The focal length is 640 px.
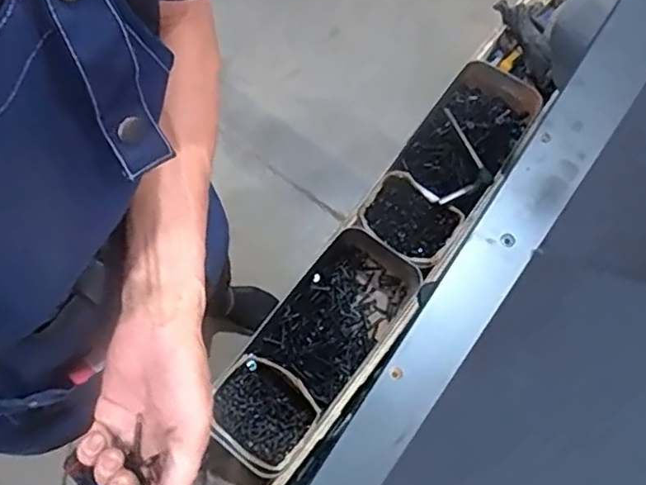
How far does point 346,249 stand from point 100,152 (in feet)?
1.876

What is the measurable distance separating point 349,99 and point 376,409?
4.218 feet

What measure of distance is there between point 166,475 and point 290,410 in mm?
380

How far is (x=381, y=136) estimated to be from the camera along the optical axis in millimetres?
1635

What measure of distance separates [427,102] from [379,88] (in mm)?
138

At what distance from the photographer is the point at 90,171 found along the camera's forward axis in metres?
0.343

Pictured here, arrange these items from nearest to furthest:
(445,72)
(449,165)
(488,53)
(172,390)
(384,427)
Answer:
(172,390) → (384,427) → (449,165) → (488,53) → (445,72)

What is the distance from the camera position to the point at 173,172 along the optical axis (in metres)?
0.449

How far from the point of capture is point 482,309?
532 mm

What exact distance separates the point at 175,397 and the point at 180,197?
0.138 metres

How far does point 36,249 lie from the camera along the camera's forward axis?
348mm

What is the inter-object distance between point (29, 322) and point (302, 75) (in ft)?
4.655

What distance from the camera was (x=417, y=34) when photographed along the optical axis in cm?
167.6

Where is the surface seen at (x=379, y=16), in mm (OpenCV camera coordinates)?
(154, -608, 1723)

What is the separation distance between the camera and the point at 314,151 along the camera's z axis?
1.516 meters

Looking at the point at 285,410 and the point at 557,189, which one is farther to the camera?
the point at 285,410

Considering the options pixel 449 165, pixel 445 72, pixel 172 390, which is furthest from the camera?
pixel 445 72

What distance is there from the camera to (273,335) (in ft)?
2.644

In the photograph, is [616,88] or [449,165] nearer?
[616,88]

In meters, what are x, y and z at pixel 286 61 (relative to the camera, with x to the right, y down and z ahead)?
(-0.099, -0.490, 1.727)

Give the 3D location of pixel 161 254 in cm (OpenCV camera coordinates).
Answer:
(-11.2, 0.9, 44.1)

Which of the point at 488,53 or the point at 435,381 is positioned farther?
the point at 488,53

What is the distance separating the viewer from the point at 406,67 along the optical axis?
166.0cm
